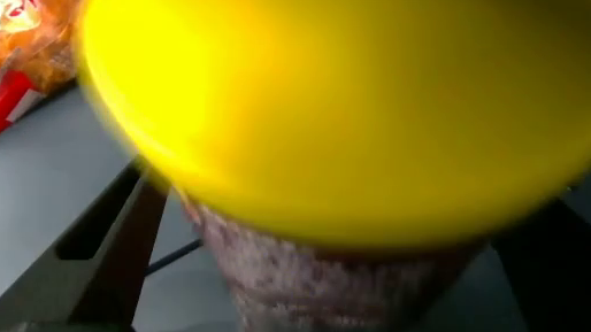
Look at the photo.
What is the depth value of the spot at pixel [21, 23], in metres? 0.261 metres
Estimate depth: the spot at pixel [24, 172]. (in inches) 10.7 inches
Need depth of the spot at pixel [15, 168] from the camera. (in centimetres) 27.2 centimetres
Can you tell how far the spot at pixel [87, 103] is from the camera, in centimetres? 31.3 centimetres
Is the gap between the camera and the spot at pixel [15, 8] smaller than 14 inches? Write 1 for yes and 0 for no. 1
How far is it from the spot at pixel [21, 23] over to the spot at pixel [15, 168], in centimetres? 10.4 centimetres
